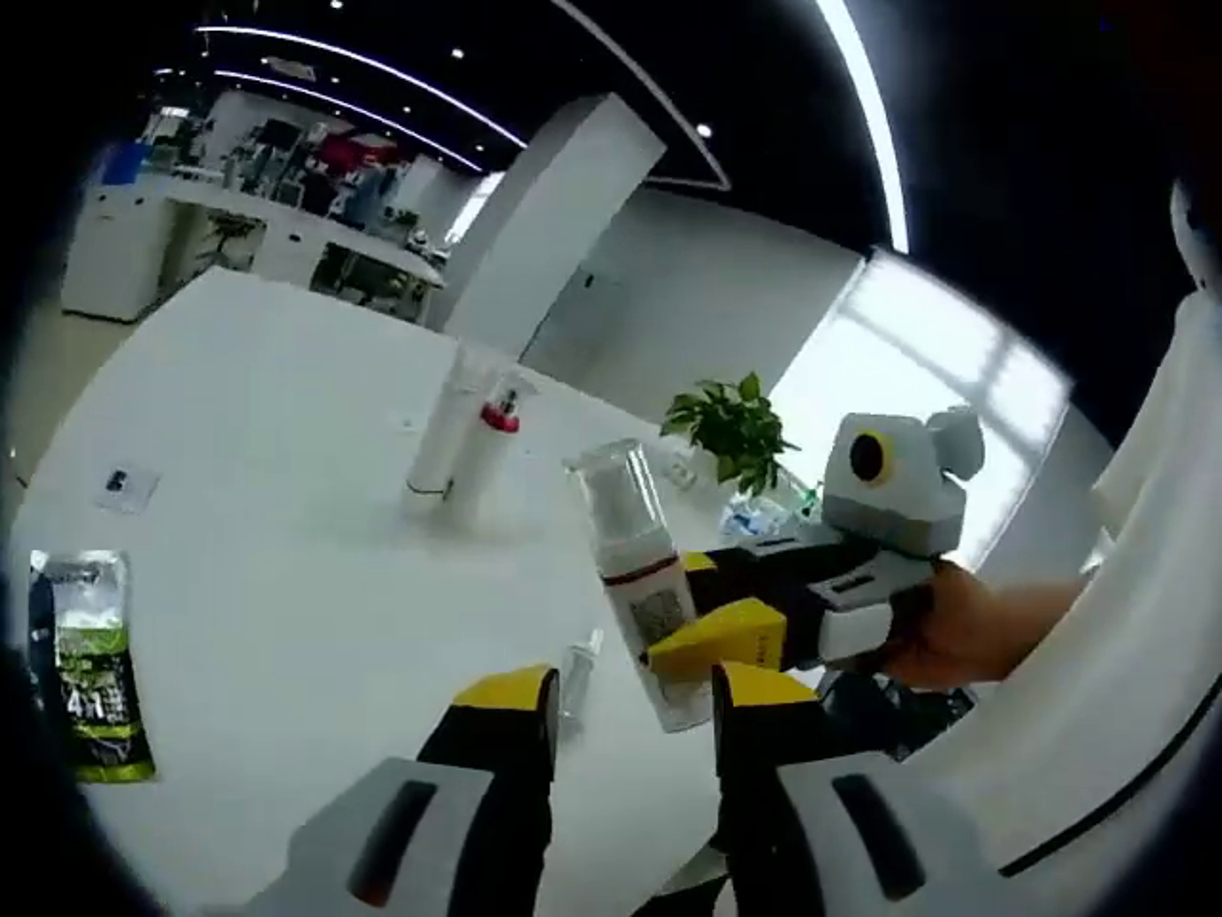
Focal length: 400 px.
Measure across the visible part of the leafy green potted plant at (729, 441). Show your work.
Real size ≈ 39.2 cm
Opposite edges: (699, 383), (757, 493)
Size in pixels = sqrt((757 - 699)^2 + (493 - 383)^2) = 124 px
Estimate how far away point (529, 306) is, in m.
2.671
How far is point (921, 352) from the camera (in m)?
1.993
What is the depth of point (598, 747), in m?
0.268
